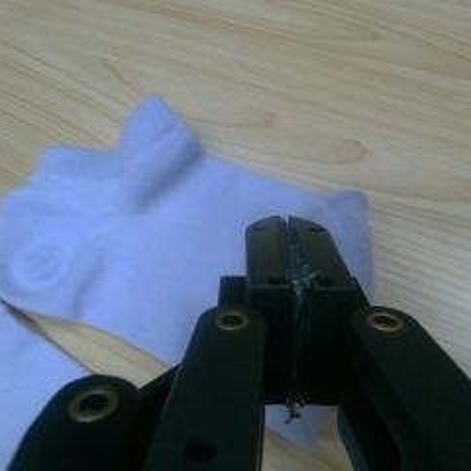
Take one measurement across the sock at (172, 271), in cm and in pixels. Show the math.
Physical size ~ 8.1 cm
Edges: (137, 347), (224, 162)
Size in pixels = sqrt((224 - 137)**2 + (347 - 162)**2) = 204 px
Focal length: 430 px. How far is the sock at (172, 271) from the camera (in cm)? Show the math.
Depth = focal length * physical size / size in pixels = 430 * 8.1 / 204 = 17.1 cm
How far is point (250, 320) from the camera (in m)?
0.07
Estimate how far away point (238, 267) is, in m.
0.16
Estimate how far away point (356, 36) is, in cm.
20.1
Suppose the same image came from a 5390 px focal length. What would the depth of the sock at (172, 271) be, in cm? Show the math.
Depth = focal length * physical size / size in pixels = 5390 * 8.1 / 204 = 214.0 cm
